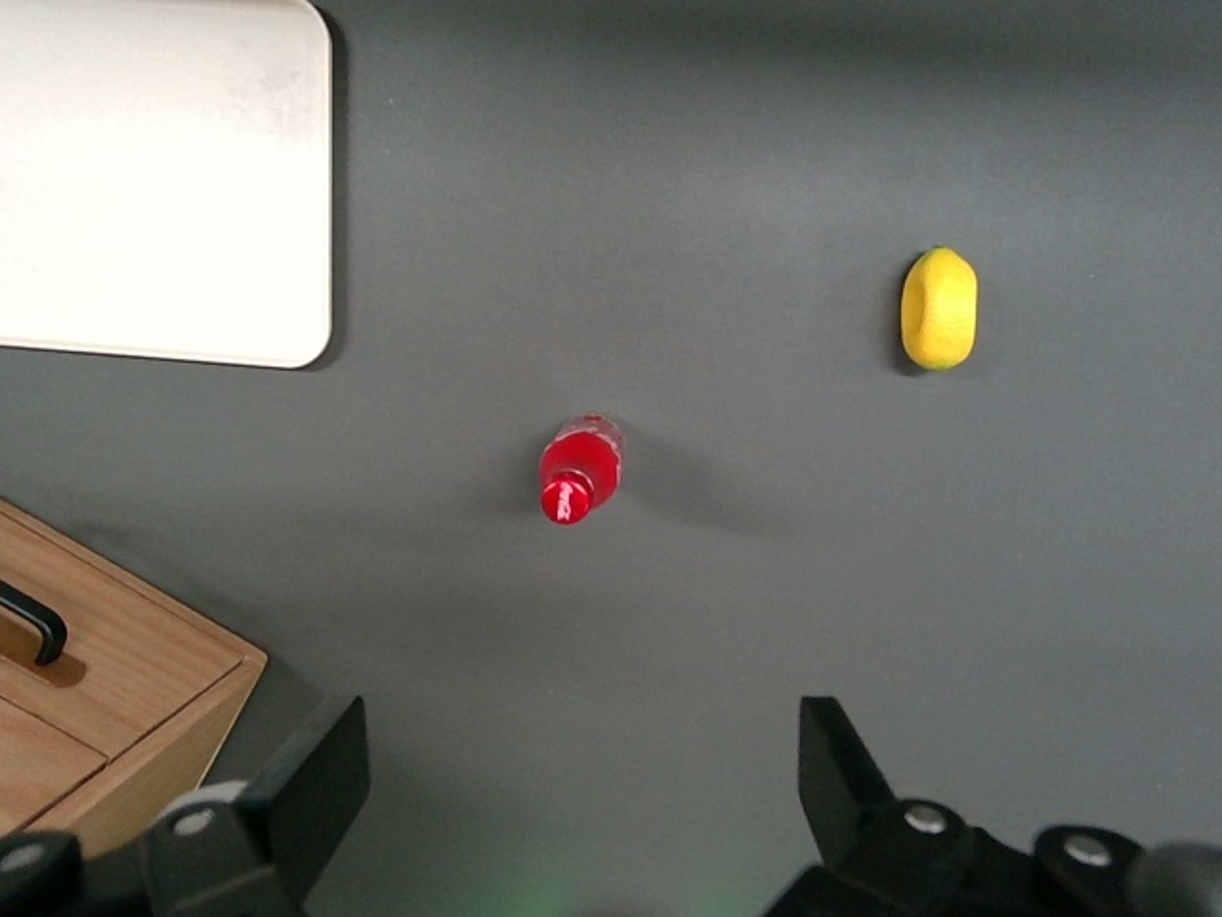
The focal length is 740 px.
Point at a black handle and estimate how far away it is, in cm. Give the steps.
Position in the image: (14, 600)
Edge pixels: (18, 591), (58, 658)
Apparent size = sqrt((58 - 18)**2 + (658 - 591)**2) = 78 px
Physical size ~ 5.3 cm
Distance from the camera = focal length * physical size / apparent size = 740 * 5.3 / 78 = 50.3 cm
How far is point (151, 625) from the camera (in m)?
0.59
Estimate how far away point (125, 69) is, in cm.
55.0
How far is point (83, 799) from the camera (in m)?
0.43
